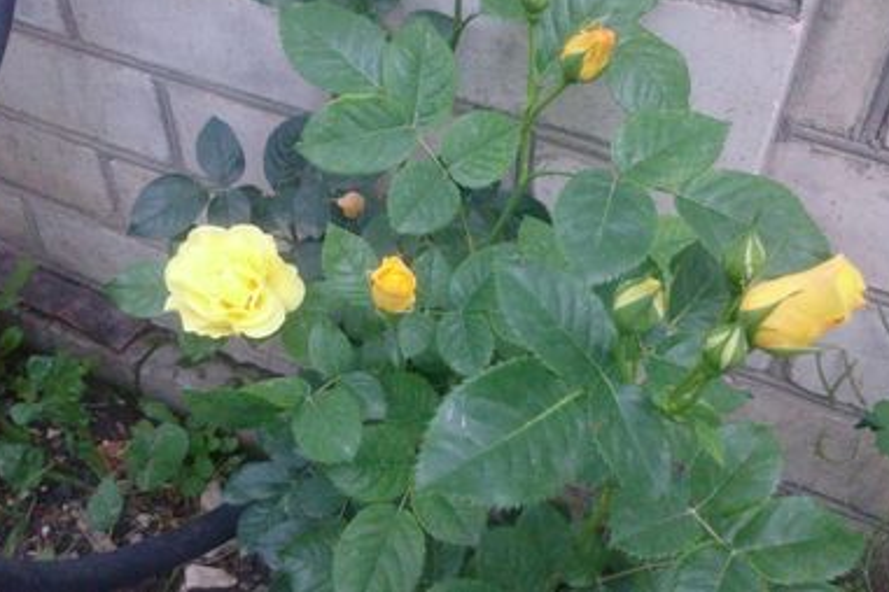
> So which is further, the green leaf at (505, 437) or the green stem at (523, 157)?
green stem
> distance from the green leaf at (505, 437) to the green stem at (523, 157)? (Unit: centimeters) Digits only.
21.1
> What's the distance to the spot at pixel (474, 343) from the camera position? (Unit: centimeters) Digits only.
70.1
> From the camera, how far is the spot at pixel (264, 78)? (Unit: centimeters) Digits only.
95.0
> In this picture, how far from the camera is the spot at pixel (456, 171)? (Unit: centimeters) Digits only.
70.9
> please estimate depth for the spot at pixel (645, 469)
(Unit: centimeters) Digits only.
60.6
